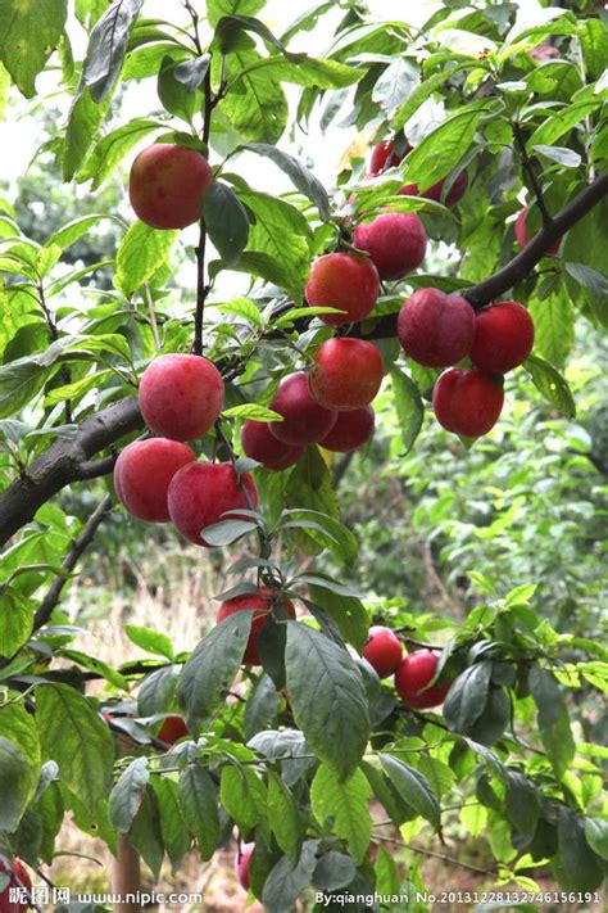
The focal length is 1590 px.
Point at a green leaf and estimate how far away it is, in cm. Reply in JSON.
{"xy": [326, 697], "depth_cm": 87.4}
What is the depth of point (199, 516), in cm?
97.4
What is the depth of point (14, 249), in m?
1.166
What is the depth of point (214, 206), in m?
0.920
